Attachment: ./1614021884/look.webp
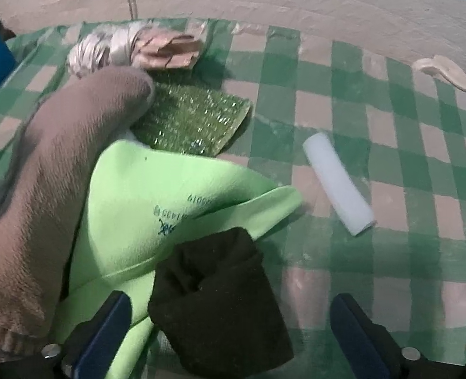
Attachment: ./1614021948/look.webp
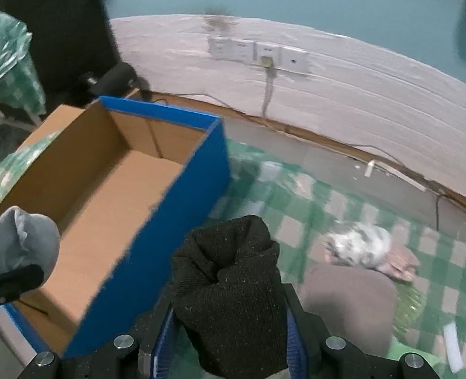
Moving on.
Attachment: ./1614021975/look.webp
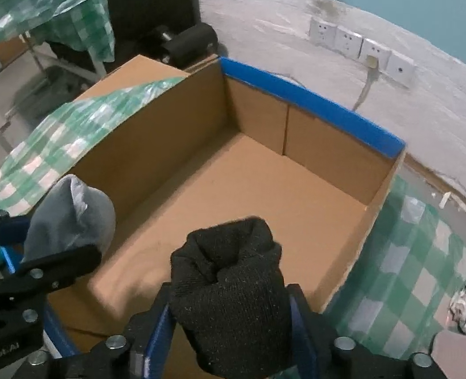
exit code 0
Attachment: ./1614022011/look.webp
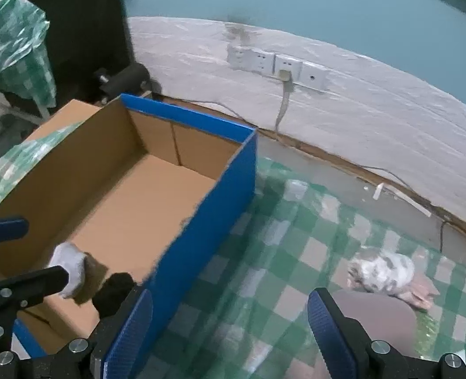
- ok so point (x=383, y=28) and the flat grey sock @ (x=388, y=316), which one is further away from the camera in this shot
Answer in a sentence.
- Point (x=383, y=28) sits farther back.
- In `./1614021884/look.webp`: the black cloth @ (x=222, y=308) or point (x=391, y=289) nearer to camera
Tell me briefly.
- Going with the black cloth @ (x=222, y=308).
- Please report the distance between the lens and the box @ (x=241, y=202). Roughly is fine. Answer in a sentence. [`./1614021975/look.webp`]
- Its depth is about 31 cm.
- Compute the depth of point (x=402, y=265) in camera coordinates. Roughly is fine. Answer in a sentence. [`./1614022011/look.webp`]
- That's 25 cm.
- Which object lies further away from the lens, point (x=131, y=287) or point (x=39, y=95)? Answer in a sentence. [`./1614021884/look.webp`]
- Point (x=39, y=95) is the farther one.
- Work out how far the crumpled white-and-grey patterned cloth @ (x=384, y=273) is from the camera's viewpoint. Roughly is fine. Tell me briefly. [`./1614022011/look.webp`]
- About 25 cm from the camera.
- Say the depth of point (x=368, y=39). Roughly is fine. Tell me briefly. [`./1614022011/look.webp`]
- 58 cm, roughly.
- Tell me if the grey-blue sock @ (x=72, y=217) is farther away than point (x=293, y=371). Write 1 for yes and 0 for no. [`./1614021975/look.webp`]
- 0
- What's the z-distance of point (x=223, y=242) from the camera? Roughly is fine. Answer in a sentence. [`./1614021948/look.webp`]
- It's roughly 11 cm from the lens.
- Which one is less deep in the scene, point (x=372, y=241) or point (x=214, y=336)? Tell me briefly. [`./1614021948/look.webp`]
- Going with point (x=214, y=336).
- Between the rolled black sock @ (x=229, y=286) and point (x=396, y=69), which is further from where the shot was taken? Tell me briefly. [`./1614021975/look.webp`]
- Point (x=396, y=69), by depth.
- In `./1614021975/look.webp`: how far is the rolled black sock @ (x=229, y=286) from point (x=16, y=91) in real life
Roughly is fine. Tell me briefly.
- Around 201 cm.
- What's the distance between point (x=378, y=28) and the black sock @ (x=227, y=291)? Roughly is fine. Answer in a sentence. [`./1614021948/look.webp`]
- It's about 75 cm.
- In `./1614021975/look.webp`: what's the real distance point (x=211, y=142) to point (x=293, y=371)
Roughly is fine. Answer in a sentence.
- The distance is about 29 cm.
